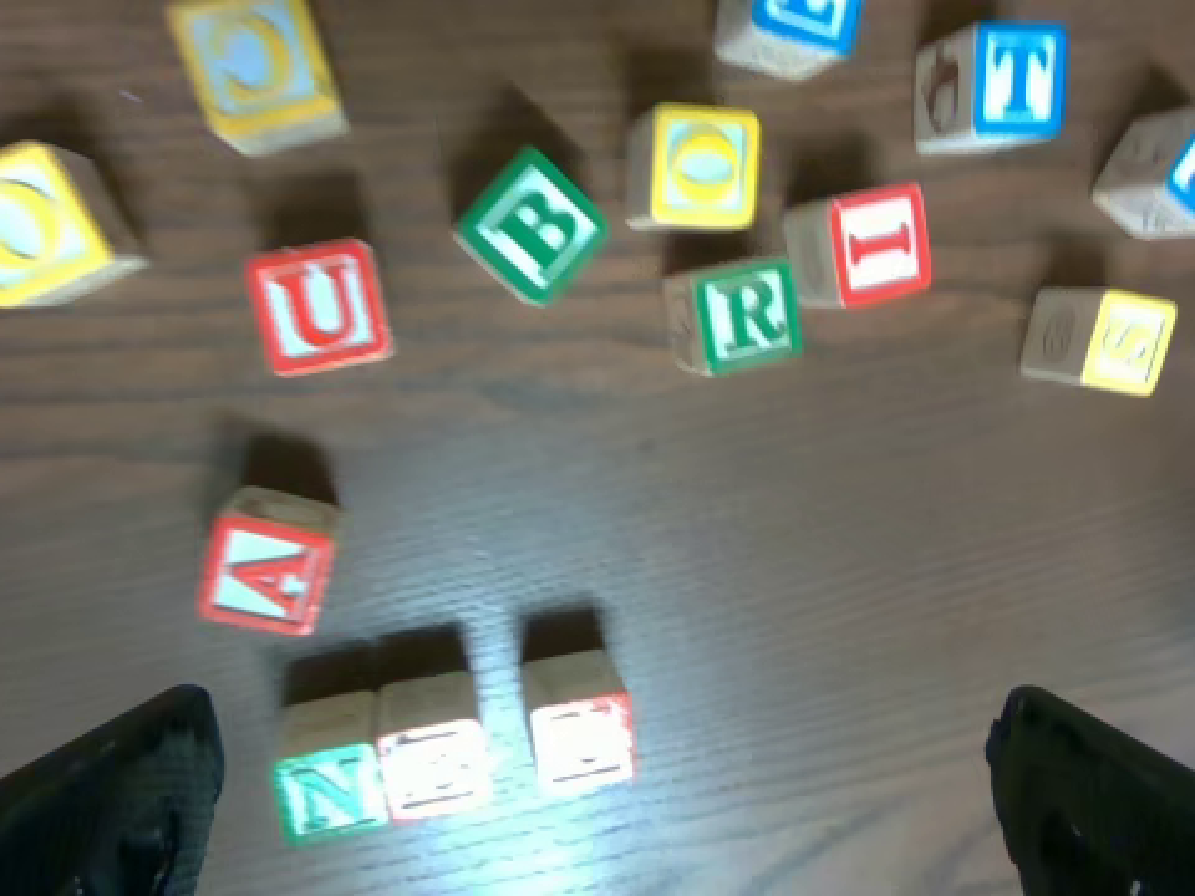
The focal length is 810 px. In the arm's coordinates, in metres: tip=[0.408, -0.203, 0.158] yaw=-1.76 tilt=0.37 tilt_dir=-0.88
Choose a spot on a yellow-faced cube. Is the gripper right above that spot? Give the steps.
Yellow-faced cube: at (247, 38)
Spot straight below the gripper: (468, 469)
Gap right in the image: about -0.053 m
Gap up in the image: about 0.111 m
Image right, in the arm's axes = (cos(yaw), sin(yaw)) = (cos(-1.76), sin(-1.76)) = (-0.188, -0.982)
Image up, in the arm's axes = (-sin(yaw), cos(yaw)) = (0.982, -0.188)
Move = gap right * image right + gap up * image up = -0.053 * (-0.188, -0.982) + 0.111 * (0.982, -0.188) = (0.119, 0.031) m
Goal = tip + move = (0.408, -0.203) + (0.119, 0.031) = (0.527, -0.172) m
Length of the move = sqrt(0.119^2 + 0.031^2) = 0.123 m
Lined up (within 0.02 m)? 0.123 >= 0.02, so no
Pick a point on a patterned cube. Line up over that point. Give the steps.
Patterned cube: at (695, 140)
Spot straight below the gripper: (468, 469)
Gap right in the image: about 0.058 m
Gap up in the image: about 0.094 m
Image right, in the arm's axes = (cos(yaw), sin(yaw)) = (cos(-1.76), sin(-1.76)) = (-0.188, -0.982)
Image up, in the arm's axes = (-sin(yaw), cos(yaw)) = (0.982, -0.188)
Move = gap right * image right + gap up * image up = 0.058 * (-0.188, -0.982) + 0.094 * (0.982, -0.188) = (0.081, -0.075) m
Goal = tip + move = (0.408, -0.203) + (0.081, -0.075) = (0.489, -0.278) m
Length of the move = sqrt(0.081^2 + (-0.075)^2) = 0.110 m
Lined up already (within 0.02 m)? 0.110 >= 0.02, so no
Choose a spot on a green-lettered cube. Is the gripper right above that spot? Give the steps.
Green-lettered cube: at (733, 299)
Spot straight below the gripper: (468, 469)
Gap right in the image: about 0.071 m
Gap up in the image: about 0.052 m
Image right, in the arm's axes = (cos(yaw), sin(yaw)) = (cos(-1.76), sin(-1.76)) = (-0.188, -0.982)
Image up, in the arm's axes = (-sin(yaw), cos(yaw)) = (0.982, -0.188)
Move = gap right * image right + gap up * image up = 0.071 * (-0.188, -0.982) + 0.052 * (0.982, -0.188) = (0.038, -0.079) m
Goal = tip + move = (0.408, -0.203) + (0.038, -0.079) = (0.446, -0.282) m
Length of the move = sqrt(0.038^2 + (-0.079)^2) = 0.088 m
Lined up (within 0.02 m)? 0.088 >= 0.02, so no
